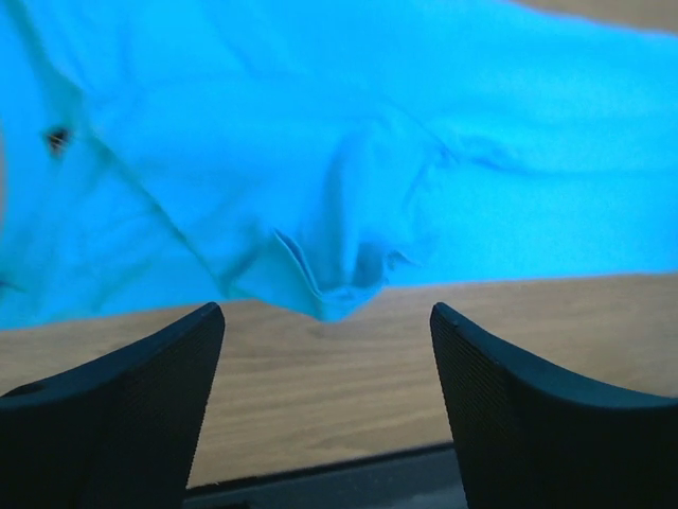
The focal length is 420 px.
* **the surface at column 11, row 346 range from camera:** 21.7 cm
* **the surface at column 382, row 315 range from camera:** 29.3 cm
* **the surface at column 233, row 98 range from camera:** 21.0 cm
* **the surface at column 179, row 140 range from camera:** 21.1 cm
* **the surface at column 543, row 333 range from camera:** 35.6 cm
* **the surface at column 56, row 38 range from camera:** 18.5 cm
